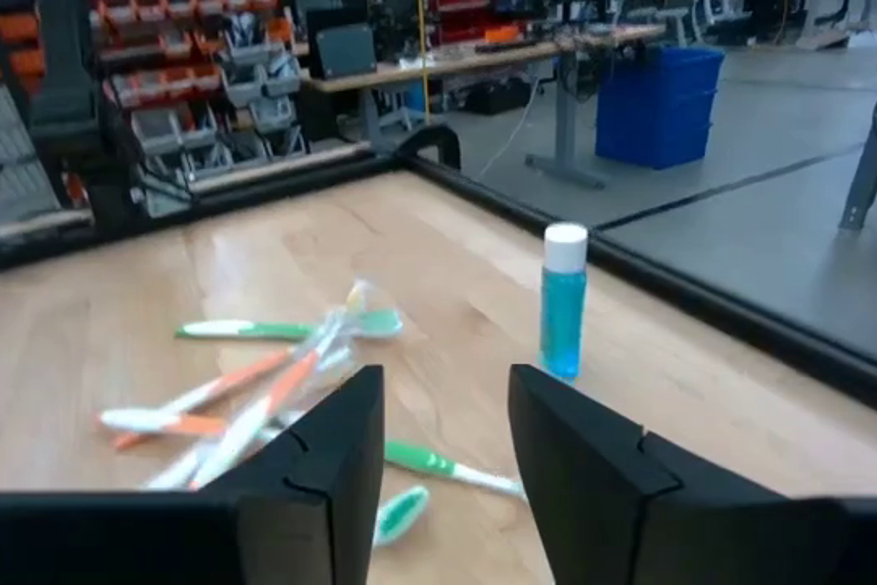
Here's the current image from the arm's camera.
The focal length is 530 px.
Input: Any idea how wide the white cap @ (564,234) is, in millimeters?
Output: 21 mm.
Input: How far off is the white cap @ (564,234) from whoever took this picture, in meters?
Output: 0.289 m.
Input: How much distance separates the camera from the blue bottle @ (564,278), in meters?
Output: 0.291 m.
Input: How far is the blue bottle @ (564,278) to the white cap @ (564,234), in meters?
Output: 0.024 m.
